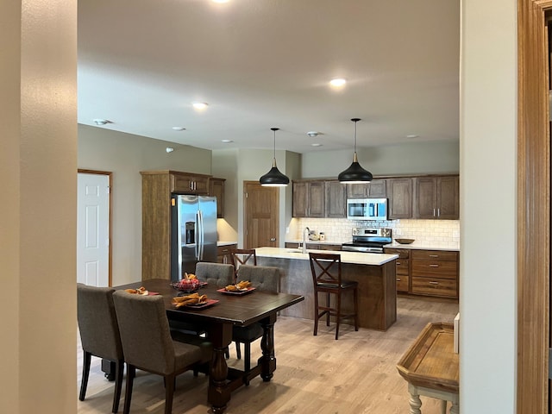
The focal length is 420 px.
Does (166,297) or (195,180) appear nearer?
(166,297)

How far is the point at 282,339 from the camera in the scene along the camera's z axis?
4809 millimetres

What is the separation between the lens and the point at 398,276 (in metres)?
7.20

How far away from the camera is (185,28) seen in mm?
2742

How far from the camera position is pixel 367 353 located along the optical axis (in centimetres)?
438

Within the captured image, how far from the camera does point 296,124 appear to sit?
5.84 meters

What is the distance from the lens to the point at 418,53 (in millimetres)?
3176

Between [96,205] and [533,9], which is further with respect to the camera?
[96,205]

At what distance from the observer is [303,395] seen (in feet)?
11.1

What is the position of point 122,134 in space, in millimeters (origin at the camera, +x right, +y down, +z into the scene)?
(-2357, -1122, 6484)

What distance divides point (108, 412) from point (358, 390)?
1.95 m

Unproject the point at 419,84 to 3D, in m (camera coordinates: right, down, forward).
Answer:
(1.34, -1.14, 3.92)

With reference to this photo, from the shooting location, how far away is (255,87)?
4070mm

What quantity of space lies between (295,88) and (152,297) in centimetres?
240

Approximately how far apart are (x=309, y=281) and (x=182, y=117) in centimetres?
270

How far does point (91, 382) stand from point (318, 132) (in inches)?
175

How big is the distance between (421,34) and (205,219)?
5.01 m

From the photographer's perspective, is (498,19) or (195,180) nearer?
(498,19)

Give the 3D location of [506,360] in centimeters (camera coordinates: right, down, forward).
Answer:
(69, 46, 127)

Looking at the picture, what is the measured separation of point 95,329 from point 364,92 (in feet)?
10.5

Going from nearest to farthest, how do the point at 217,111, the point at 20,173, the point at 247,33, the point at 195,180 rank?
the point at 20,173, the point at 247,33, the point at 217,111, the point at 195,180

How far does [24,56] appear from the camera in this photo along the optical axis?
1.16 m

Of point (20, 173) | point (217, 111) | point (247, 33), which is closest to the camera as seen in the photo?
point (20, 173)
